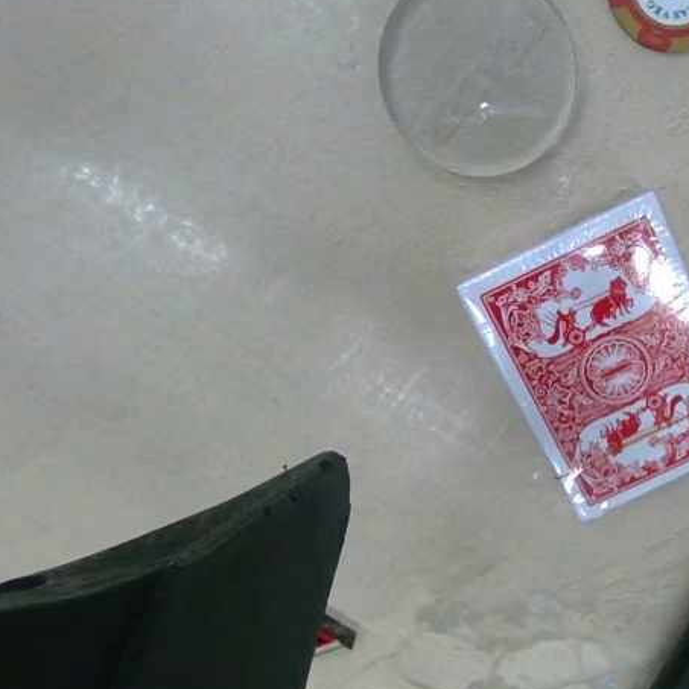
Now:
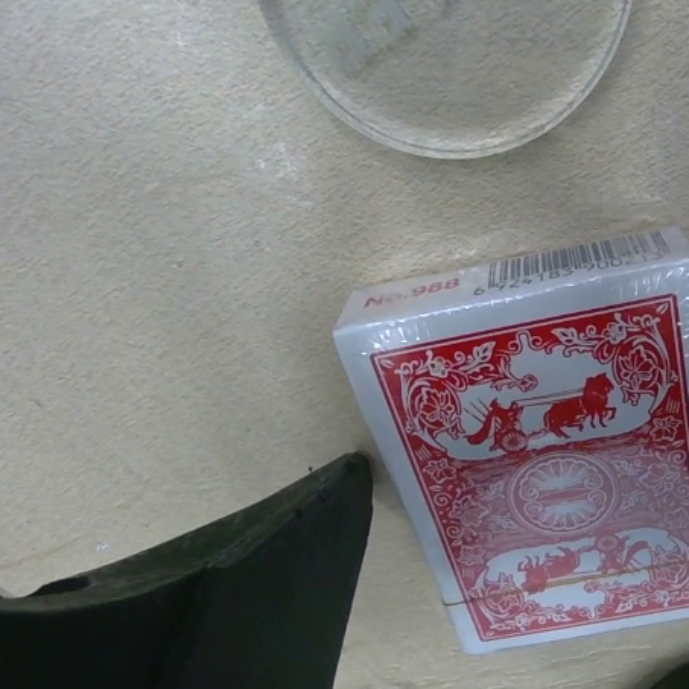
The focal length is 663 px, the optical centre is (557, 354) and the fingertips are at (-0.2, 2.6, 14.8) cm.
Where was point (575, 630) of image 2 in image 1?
[652, 482]
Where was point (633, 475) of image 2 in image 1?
[656, 344]
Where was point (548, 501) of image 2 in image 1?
[607, 376]
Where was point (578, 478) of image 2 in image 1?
[622, 355]
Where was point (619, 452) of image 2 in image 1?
[643, 329]
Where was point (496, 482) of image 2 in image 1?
[572, 370]
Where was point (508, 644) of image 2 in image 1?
[609, 505]
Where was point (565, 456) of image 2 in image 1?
[610, 340]
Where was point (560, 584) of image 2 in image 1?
[632, 443]
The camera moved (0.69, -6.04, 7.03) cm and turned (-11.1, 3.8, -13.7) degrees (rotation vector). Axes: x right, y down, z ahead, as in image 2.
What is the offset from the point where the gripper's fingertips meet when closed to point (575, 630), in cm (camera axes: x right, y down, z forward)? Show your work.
Match in image 1: (652, 482)
Lens distortion: small
Corrected for the turn = (652, 482) rotated by (11.1, -3.8, 13.7) degrees = (589, 366)
Shift in y = 366 - 630 = -264 px
Pixels from centre = 366 - 354 = 12 px
Depth = (focal length · move down - pixels from centre · move ahead) / shift = (663 · (-6.04) - 12 · 7.03) / (-264) = (-4004.52 - 84.36) / (-264) = -4088.88 / (-264) = 15.5 cm
Right of the camera = (x - centre x) · depth / focal length = (575 - 557) · 15.5 / 663 = 0.4 cm
Down from the camera = (y - centre y) · depth / focal length = (630 - 354) · 15.5 / 663 = 6.5 cm
From the fingertips = (right, down, depth) - fingertips = (0.4, 6.5, 15.5) - (-0.2, 2.6, 14.8) = (0.6, 3.9, 0.7) cm
Is that point where the fingertips would close? no
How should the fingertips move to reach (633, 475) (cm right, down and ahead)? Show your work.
Match in image 1: (656, 344)
Lens distortion: small
Corrected for the turn = (656, 344) rotated by (11.1, -3.8, 13.7) degrees = (628, 234)
Shift in y = 234 - 475 = -241 px
Pixels from centre = 234 - 354 = -120 px
Depth = (focal length · move down - pixels from centre · move ahead) / shift = (663 · (-6.04) - (-120) · 7.03) / (-241) = (-4004.52 - (-843.6)) / (-241) = -3160.92 / (-241) = 13.1 cm
Right of the camera = (x - centre x) · depth / focal length = (633 - 557) · 13.1 / 663 = 1.5 cm
Down from the camera = (y - centre y) · depth / focal length = (475 - 354) · 13.1 / 663 = 2.4 cm
From the fingertips = (right, down, depth) - fingertips = (1.5, 2.4, 13.1) - (-0.2, 2.6, 14.8) = (1.7, -0.2, -1.7) cm
Is that point where the fingertips would close? maybe
